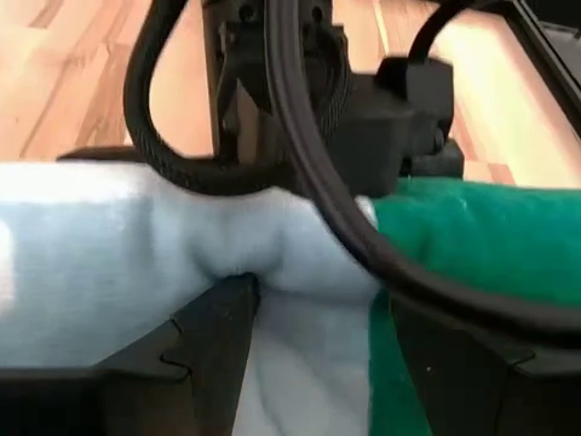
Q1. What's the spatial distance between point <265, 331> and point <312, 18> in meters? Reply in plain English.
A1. In the real scene, point <265, 331> and point <312, 18> are separated by 0.095 m, point to point.

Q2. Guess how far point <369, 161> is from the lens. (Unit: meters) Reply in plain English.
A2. From where the picture was taken, point <369, 161> is about 0.125 m away.

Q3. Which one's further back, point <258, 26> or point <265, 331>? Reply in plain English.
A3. Seen from the camera, of point <258, 26> and point <265, 331> the further one is point <258, 26>.

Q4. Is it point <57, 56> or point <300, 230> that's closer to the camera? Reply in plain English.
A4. Of point <57, 56> and point <300, 230>, the lower depth value goes to point <300, 230>.

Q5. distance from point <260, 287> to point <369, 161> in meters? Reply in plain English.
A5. Between point <260, 287> and point <369, 161>, the distance is 0.053 m.

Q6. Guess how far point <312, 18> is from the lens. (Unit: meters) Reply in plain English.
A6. From where the picture was taken, point <312, 18> is about 0.122 m away.

